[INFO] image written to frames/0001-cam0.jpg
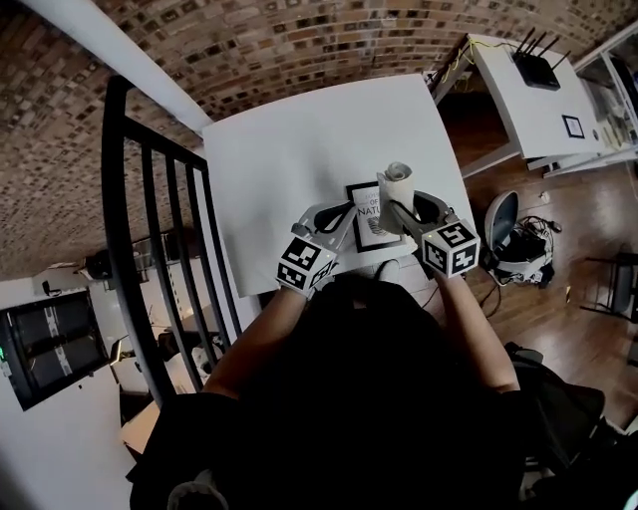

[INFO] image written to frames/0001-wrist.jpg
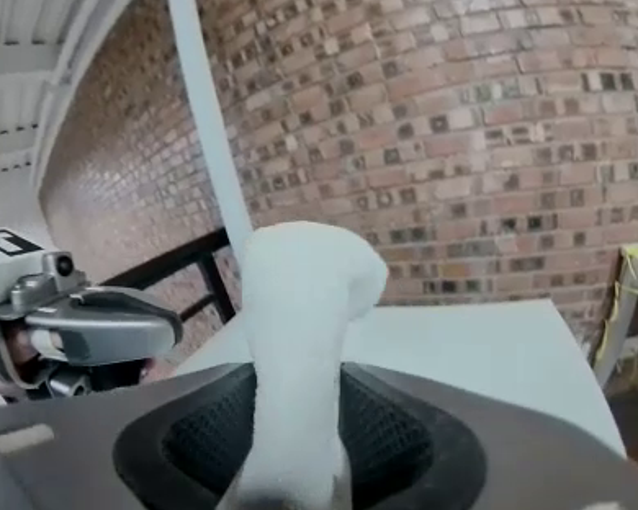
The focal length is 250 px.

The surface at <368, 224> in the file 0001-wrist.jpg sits 796 mm from the camera.
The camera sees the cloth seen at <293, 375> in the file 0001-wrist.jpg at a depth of 99 mm.
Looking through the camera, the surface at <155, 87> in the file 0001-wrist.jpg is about 935 mm away.
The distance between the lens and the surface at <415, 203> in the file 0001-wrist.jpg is 709 mm.
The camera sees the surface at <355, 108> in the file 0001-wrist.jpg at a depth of 672 mm.
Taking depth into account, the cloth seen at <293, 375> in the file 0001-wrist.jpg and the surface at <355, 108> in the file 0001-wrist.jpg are 763 mm apart.
